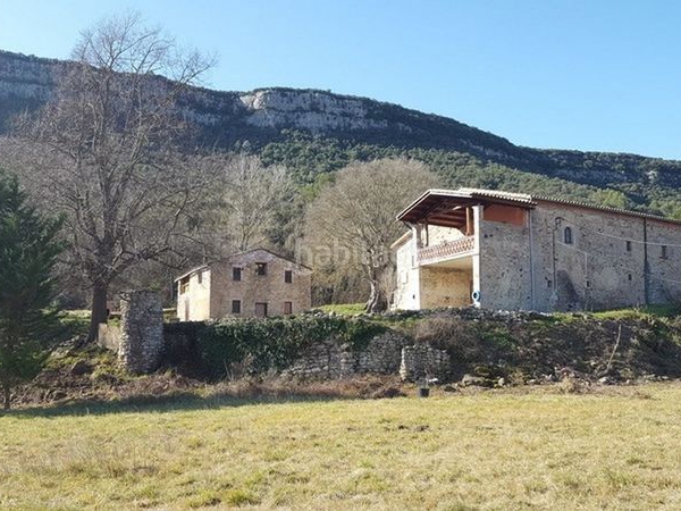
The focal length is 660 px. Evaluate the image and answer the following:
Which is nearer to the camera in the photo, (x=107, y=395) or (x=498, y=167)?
(x=107, y=395)

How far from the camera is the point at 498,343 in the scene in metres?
23.1

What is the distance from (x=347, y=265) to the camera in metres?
45.0

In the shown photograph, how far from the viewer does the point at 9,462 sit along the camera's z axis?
1071cm

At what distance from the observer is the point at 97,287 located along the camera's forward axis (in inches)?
1101

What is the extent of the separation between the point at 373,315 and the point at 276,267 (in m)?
14.9

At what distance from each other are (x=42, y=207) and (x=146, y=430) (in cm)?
1502

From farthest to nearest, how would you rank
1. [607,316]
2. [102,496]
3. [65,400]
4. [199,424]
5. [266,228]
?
1. [266,228]
2. [607,316]
3. [65,400]
4. [199,424]
5. [102,496]

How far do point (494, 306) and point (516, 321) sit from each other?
5.27m

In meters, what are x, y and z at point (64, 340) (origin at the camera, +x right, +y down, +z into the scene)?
(-12.00, 3.68, 29.17)

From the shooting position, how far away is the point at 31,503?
8.12 m

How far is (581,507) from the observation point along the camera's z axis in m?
7.18

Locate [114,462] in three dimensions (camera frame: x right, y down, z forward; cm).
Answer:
(-336, 308, 993)

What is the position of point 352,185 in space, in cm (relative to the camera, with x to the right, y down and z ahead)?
(80, -462, 4360)

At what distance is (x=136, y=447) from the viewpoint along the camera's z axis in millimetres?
11524

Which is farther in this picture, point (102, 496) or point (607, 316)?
point (607, 316)

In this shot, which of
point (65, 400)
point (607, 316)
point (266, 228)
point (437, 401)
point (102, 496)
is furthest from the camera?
point (266, 228)

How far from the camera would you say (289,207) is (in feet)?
177

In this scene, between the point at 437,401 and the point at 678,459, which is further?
the point at 437,401

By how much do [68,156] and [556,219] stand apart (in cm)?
2237

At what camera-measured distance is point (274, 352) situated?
22906 mm

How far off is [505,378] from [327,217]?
947 inches

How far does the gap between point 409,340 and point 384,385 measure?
8.01 ft
